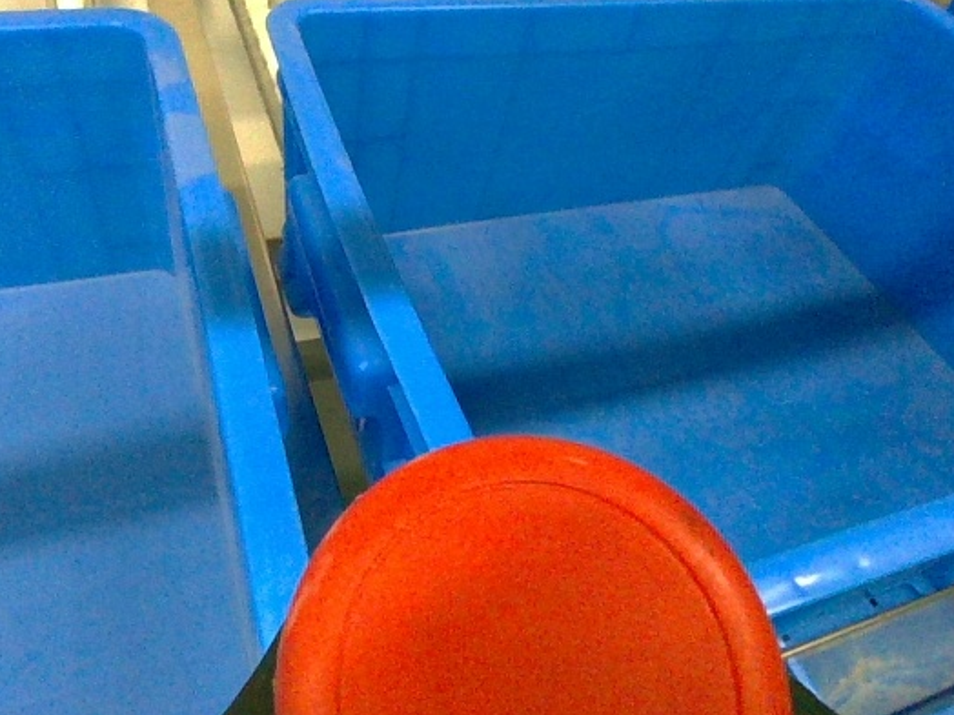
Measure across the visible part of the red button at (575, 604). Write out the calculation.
Actual span ~ 4.3 cm
Opposite edges: (294, 604), (763, 604)
Apparent span = 763 - 294 = 469 px
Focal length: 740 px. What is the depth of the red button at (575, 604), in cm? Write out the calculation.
Distance from the camera = focal length * actual span / apparent span = 740 * 4.3 / 469 = 6.8 cm
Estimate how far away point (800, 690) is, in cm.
7.3
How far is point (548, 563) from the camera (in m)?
0.065
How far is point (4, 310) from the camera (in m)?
0.409
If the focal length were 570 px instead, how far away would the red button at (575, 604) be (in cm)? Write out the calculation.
Distance from the camera = focal length * actual span / apparent span = 570 * 4.3 / 469 = 5.2 cm
